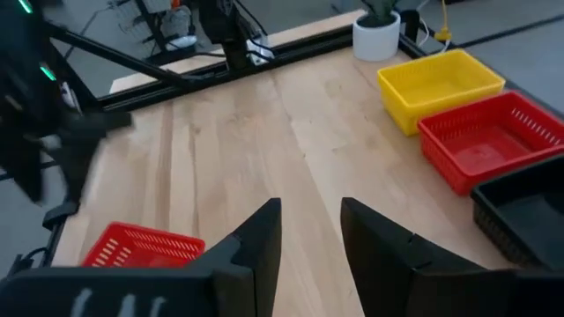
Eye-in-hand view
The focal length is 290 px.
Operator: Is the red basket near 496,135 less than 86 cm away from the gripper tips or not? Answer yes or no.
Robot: Yes
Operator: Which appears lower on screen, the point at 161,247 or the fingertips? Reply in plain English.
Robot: In the photo, the point at 161,247 appears lower than the fingertips.
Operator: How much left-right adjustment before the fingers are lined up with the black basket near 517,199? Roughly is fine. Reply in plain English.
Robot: Seen from the wrist camera, the black basket near 517,199 is offset from the fingertips by 28 cm right.
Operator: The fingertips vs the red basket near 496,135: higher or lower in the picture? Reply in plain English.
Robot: In the picture, the fingertips appear lower than the red basket near 496,135.
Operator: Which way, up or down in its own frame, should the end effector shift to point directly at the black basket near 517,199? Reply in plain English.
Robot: In the gripper frame, the vertical direction toward the black basket near 517,199 is down.
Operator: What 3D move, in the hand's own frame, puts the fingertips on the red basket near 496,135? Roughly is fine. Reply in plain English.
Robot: Using the gripper's own axes, the move from the fingertips to the red basket near 496,135 is 31 cm right, 6 cm down and 32 cm forward.
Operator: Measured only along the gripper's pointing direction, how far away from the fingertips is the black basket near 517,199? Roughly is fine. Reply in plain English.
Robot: Depth-wise, along the approach, the black basket near 517,199 lies in front of the fingers by 22 cm.
